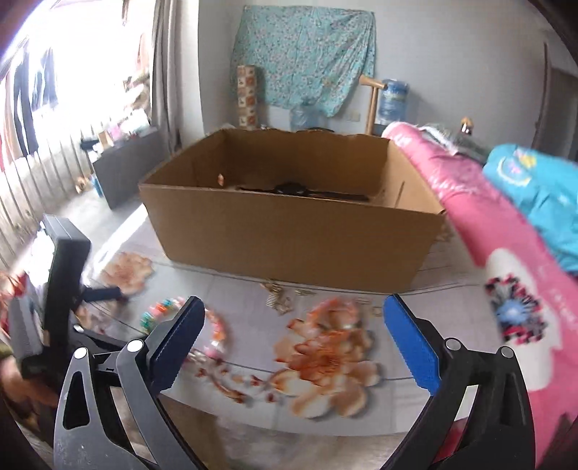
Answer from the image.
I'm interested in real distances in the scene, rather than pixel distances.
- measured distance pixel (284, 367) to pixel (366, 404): 88 millimetres
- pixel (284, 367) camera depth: 187 millimetres
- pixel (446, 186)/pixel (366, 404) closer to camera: Pixel (366, 404)
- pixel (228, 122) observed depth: 1904 millimetres
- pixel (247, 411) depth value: 151 millimetres
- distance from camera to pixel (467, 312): 204 millimetres
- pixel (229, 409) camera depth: 151 millimetres
